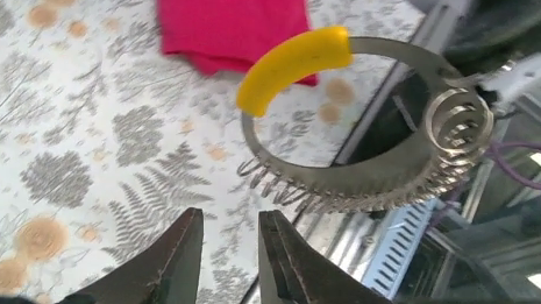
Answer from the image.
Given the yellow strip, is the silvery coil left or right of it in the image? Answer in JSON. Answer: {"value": "right"}
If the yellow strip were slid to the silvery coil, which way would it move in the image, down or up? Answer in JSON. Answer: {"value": "down"}
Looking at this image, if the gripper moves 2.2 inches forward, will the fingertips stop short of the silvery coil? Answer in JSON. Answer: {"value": false}
